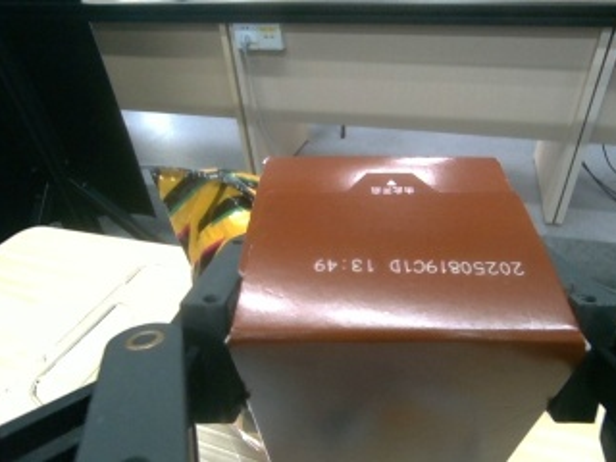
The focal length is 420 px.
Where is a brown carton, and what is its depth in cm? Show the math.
Position in the image: (387, 253)
Edges: (235, 308), (570, 308)
Apparent span = 570 - 235 = 335 px
Actual span ≈ 5.4 cm
Depth = focal length * actual span / apparent span = 420 * 5.4 / 335 = 6.8 cm
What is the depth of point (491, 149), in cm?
197.2
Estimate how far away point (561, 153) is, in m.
1.385
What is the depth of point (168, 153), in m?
2.062
